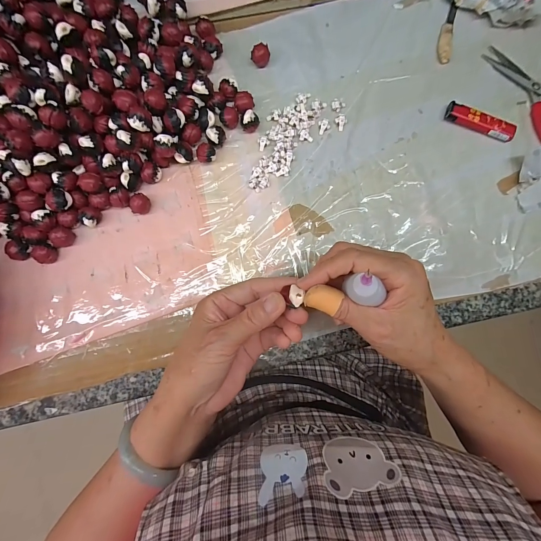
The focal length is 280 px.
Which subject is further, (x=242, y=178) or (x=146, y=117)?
(x=242, y=178)

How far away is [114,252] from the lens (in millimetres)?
285

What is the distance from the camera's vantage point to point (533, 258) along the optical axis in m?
0.305

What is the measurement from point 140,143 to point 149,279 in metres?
0.129

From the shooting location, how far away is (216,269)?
287 mm

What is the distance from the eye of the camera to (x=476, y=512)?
17.2 cm

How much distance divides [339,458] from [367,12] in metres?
0.450

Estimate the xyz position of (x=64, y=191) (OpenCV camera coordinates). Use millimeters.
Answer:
(-193, -74, 264)

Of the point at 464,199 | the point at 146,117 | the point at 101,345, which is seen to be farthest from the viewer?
the point at 464,199

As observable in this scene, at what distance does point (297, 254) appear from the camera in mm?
294

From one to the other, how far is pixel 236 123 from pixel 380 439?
0.319 metres

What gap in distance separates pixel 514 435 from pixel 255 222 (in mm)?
290

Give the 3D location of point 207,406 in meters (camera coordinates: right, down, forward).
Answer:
(-0.049, 0.106, 0.221)

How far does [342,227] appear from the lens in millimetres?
301

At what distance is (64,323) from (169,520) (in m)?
0.204

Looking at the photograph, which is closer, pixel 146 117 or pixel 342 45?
pixel 146 117

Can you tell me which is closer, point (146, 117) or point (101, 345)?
point (146, 117)

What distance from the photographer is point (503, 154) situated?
31.5 centimetres

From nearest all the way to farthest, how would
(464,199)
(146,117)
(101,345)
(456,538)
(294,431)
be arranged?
(456,538)
(294,431)
(146,117)
(101,345)
(464,199)

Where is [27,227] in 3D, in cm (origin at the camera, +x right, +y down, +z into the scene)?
(-23.3, -4.1, 27.0)

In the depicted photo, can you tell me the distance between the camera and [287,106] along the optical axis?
307mm

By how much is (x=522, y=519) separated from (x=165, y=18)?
51.0 centimetres

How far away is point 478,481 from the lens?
190 mm
